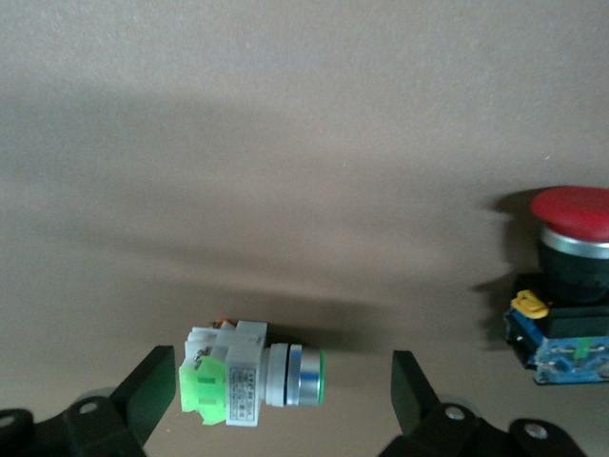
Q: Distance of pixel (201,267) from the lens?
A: 17 centimeters
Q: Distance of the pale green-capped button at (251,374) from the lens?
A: 15 centimeters
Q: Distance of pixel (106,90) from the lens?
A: 14 centimeters
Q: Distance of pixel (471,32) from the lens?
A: 13 centimeters
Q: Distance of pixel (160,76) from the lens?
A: 14 centimeters
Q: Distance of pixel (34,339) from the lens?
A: 18 centimeters
